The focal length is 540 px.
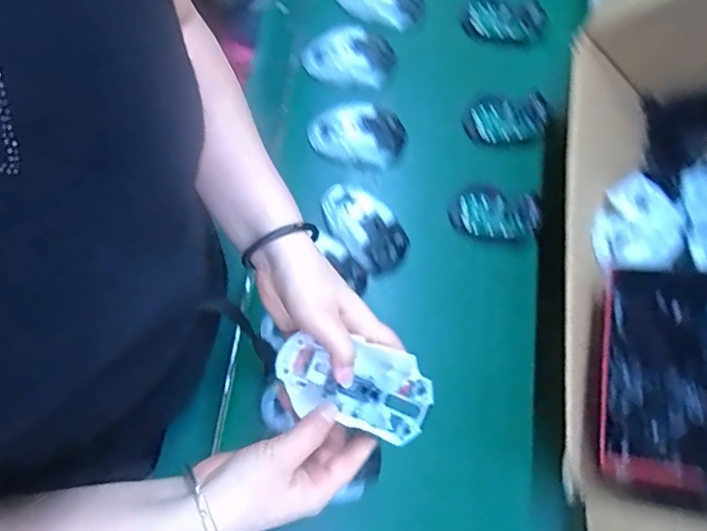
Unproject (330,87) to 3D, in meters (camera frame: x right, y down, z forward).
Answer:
(-0.029, -0.229, 0.692)

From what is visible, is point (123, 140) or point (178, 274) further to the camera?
point (178, 274)

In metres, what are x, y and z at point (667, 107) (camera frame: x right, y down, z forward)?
(0.411, -0.207, 0.706)

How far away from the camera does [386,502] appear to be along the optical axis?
1.833 ft

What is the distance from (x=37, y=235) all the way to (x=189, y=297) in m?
0.121

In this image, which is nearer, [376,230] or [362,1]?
[376,230]

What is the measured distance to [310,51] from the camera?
69.3cm

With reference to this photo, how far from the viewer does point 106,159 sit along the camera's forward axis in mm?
279

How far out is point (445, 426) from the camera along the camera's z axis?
0.579m

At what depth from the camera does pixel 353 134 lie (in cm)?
64.4

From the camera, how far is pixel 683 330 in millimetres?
507

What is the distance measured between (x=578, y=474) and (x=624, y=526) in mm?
52

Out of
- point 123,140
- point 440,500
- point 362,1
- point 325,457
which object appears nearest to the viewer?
point 123,140

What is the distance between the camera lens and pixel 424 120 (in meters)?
0.706

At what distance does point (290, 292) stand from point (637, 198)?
42.7 cm

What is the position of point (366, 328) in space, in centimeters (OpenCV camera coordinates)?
(1.0, 4.6, 39.4)

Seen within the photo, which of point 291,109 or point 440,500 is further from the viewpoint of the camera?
point 291,109

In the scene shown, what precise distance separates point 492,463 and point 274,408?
0.237 metres

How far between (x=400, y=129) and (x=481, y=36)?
205mm

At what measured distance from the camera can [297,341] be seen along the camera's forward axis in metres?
0.397

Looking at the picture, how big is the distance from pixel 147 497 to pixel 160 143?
0.721ft

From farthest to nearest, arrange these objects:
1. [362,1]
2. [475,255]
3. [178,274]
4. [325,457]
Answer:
1. [362,1]
2. [475,255]
3. [325,457]
4. [178,274]

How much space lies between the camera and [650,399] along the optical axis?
0.480m
